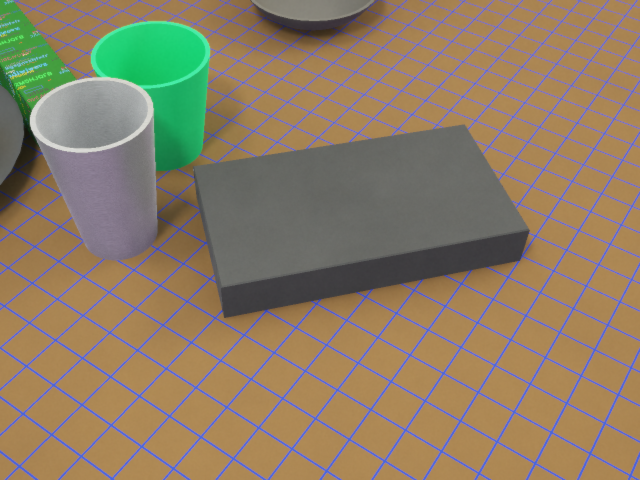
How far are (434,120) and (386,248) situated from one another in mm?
173

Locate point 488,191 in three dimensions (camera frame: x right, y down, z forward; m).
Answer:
(0.110, -0.032, 0.509)

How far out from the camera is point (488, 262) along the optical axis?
501 mm

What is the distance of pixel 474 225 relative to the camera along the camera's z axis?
48.8 cm

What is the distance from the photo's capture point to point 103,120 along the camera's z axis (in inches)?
19.05

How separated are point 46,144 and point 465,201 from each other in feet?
0.84

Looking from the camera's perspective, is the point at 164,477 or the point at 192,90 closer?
the point at 164,477

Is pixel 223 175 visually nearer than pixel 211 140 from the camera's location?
Yes

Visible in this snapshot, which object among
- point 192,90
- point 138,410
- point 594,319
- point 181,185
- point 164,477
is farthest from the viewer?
point 181,185

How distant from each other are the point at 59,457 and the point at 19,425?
0.03 meters

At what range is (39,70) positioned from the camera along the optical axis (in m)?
0.56

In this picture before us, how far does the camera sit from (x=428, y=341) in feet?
1.52

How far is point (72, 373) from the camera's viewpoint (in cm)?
44.3

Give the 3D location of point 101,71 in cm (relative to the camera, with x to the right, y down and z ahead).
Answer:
(-14.7, -11.3, 52.4)

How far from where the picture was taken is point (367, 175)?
517 millimetres

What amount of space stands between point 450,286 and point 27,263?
27.0 centimetres

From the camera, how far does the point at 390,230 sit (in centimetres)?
48.3
